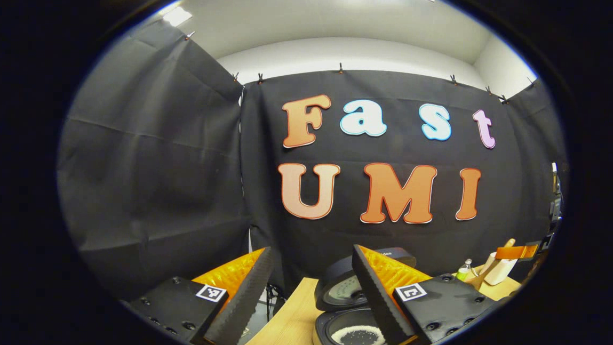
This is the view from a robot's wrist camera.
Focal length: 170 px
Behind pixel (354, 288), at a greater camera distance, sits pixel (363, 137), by 47.8 cm.
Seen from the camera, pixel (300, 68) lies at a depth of 95.1 cm.
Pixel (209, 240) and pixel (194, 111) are 67.6 cm apart.
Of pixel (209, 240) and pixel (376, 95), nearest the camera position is pixel (209, 240).
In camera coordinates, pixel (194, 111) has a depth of 62.7 cm.
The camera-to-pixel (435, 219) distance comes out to 60.7 cm.
